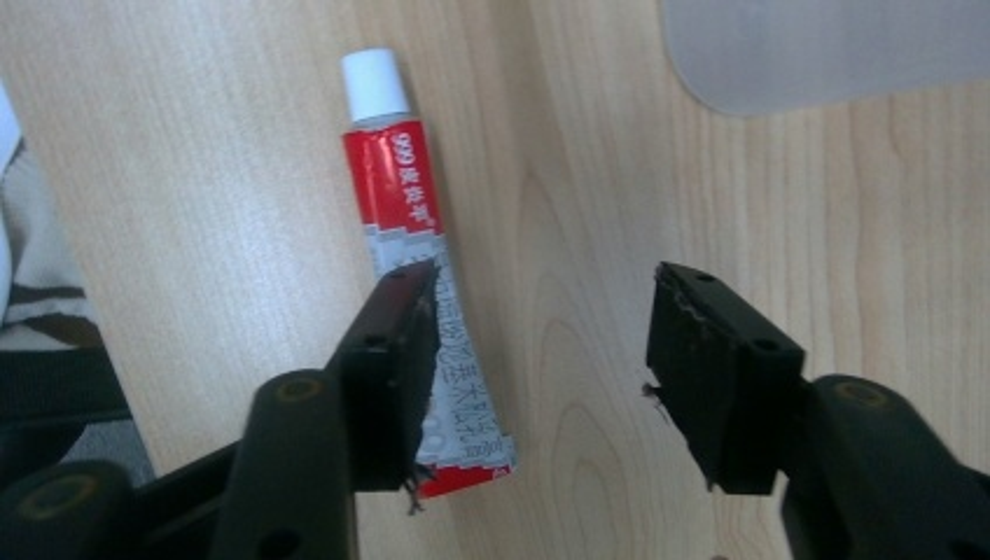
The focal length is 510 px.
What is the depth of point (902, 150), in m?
0.173
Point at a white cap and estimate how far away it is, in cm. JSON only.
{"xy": [372, 80], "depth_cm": 12.5}
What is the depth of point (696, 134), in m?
0.159
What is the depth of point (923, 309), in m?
0.187
